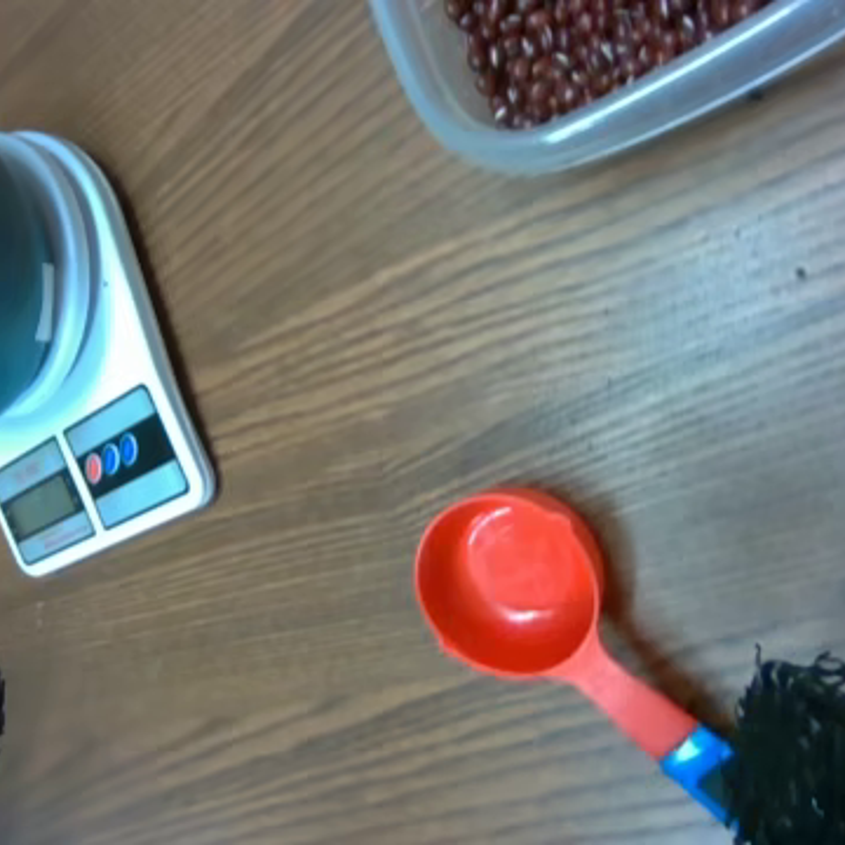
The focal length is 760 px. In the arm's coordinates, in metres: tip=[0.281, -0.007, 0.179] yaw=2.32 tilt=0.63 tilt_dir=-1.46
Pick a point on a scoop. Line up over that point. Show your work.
Scoop: at (510, 555)
Spot straight below the gripper: (659, 489)
Gap right in the picture ≈ -0.047 m
Gap up in the picture ≈ -0.026 m
Picture right, in the arm's axes = (cos(yaw), sin(yaw)) = (cos(2.32), sin(2.32)) = (-0.681, 0.732)
Picture up, in the arm's axes = (-sin(yaw), cos(yaw)) = (-0.732, -0.681)
Move = gap right × picture right + gap up × picture up = -0.047 × (-0.681, 0.732) + (-0.026) × (-0.732, -0.681) = (0.051, -0.017) m
Goal = tip + move = (0.281, -0.007) + (0.051, -0.017) = (0.332, -0.024) m
Length of the move = √(0.051² + (-0.017)²) = 0.054 m
Lined up before the move (within 0.02 m)? 0.054 ≥ 0.02, so no
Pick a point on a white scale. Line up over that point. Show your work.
White scale: at (92, 461)
Spot straight below the gripper: (659, 489)
Gap right in the picture ≈ -0.266 m
Gap up in the picture ≈ -0.008 m, ignoring height (the point only appears above the landing spot because of the viewpoint)
Picture right, in the arm's axes = (cos(yaw), sin(yaw)) = (cos(2.32), sin(2.32)) = (-0.681, 0.732)
Picture up, in the arm's axes = (-sin(yaw), cos(yaw)) = (-0.732, -0.681)
Move = gap right × picture right + gap up × picture up = -0.266 × (-0.681, 0.732) + (-0.008) × (-0.732, -0.681) = (0.187, -0.189) m
Goal = tip + move = (0.281, -0.007) + (0.187, -0.189) = (0.468, -0.196) m
Length of the move = √(0.187² + (-0.189)²) = 0.266 m
Lined up before the move (within 0.02 m)? 0.266 ≥ 0.02, so no
